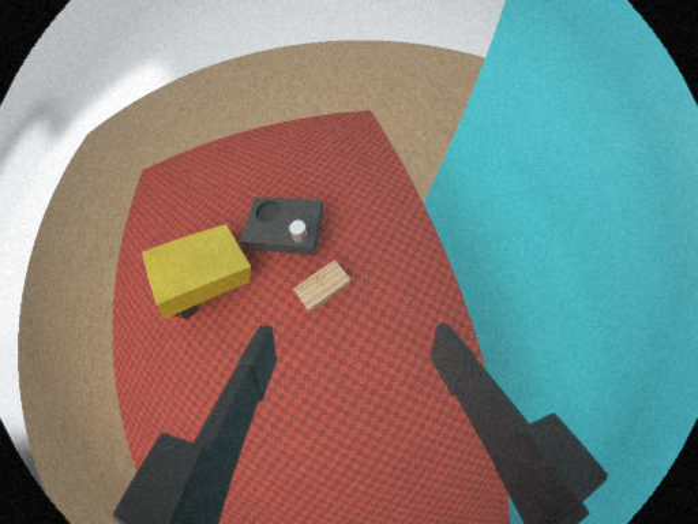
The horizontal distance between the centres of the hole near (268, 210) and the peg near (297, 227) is 2.8 in.
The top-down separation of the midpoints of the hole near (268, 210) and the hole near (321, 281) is 5.5 in.
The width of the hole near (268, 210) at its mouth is 1.6 in.
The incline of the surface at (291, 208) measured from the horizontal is 0 degrees.
